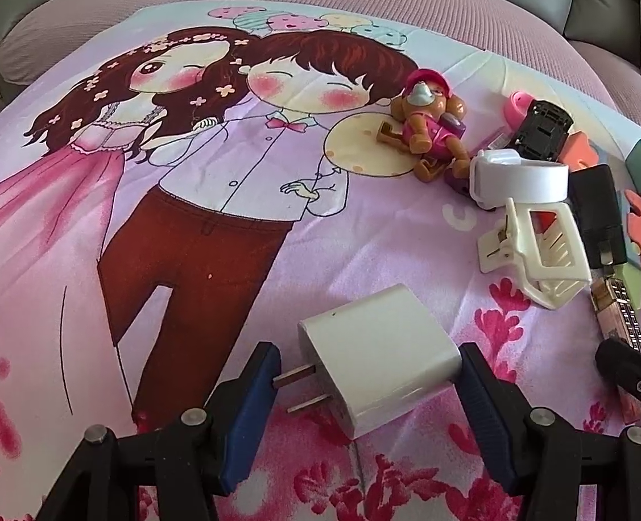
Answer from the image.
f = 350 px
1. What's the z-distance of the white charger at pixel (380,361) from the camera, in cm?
10.1 cm
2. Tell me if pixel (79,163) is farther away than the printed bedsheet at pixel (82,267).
yes
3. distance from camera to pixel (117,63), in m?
0.240 m
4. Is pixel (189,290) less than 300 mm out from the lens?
yes
